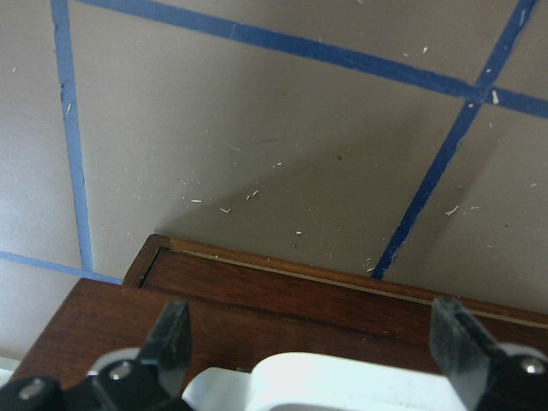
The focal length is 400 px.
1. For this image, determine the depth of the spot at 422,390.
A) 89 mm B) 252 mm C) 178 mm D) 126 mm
C) 178 mm
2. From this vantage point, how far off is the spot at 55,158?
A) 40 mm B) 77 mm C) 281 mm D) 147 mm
C) 281 mm
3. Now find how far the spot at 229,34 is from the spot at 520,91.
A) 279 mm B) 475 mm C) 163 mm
C) 163 mm
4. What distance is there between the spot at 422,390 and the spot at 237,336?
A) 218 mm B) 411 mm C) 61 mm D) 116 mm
D) 116 mm
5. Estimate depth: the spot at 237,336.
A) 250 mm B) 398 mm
A) 250 mm
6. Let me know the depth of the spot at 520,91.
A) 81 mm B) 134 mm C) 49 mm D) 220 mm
D) 220 mm
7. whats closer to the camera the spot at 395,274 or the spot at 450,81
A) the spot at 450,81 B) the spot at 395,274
A) the spot at 450,81
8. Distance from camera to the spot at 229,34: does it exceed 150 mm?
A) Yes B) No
A) Yes
